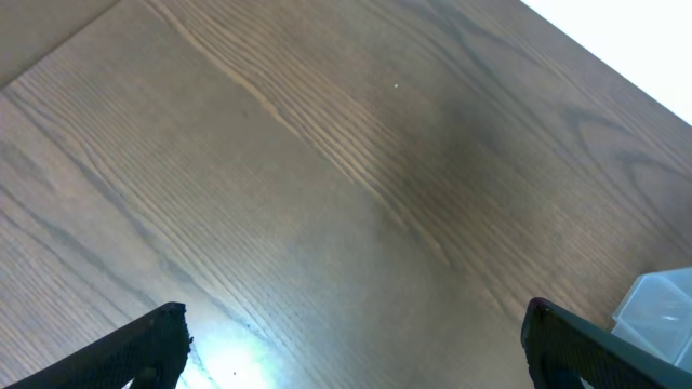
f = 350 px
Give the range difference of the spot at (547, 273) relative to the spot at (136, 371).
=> Something like 0.313 m.
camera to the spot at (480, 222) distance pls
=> 0.398 m from the camera.
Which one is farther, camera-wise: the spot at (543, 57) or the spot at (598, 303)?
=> My answer is the spot at (543, 57).
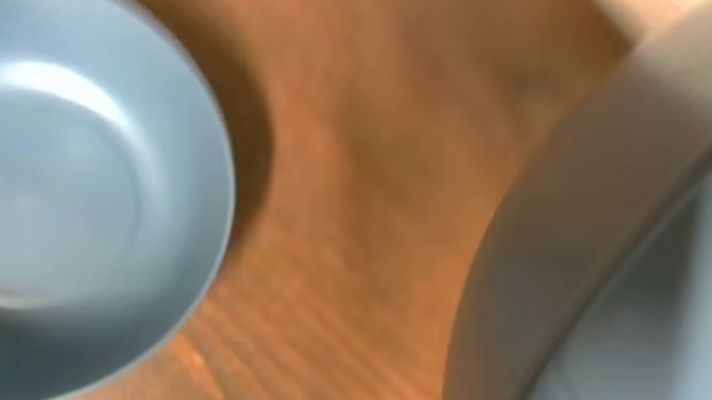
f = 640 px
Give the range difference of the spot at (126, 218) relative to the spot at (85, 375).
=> Something like 0.058 m.
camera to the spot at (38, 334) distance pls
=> 0.294 m from the camera.
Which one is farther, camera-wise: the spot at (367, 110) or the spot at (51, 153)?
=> My answer is the spot at (367, 110).
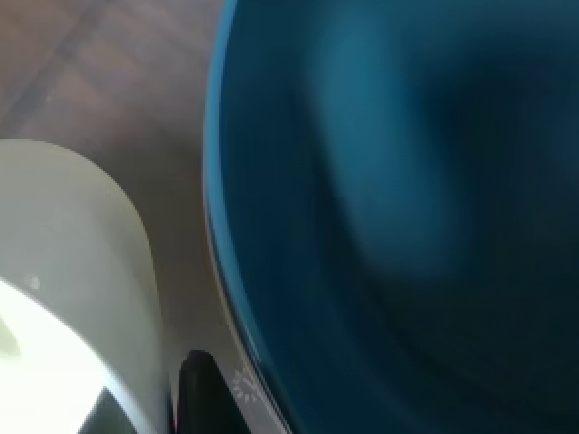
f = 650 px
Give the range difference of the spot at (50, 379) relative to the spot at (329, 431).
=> Something like 0.036 m.
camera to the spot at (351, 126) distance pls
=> 0.163 m from the camera.
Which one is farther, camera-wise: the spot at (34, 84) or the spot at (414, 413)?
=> My answer is the spot at (34, 84).
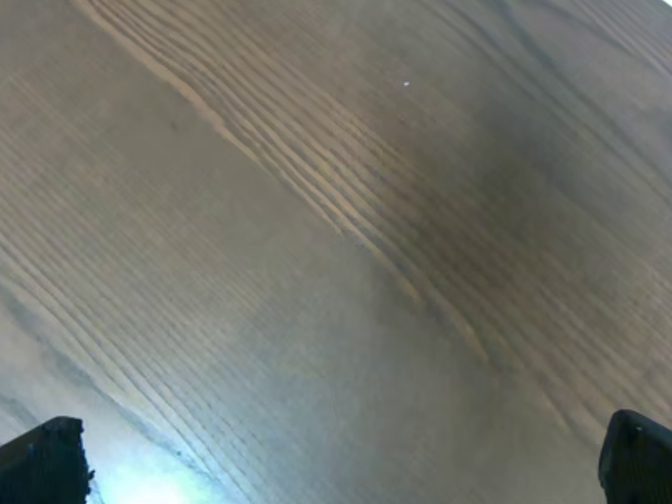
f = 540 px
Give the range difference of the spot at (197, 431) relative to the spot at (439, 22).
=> Something like -0.090 m.
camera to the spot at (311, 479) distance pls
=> 0.358 m from the camera.
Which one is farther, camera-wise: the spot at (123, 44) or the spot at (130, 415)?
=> My answer is the spot at (123, 44).
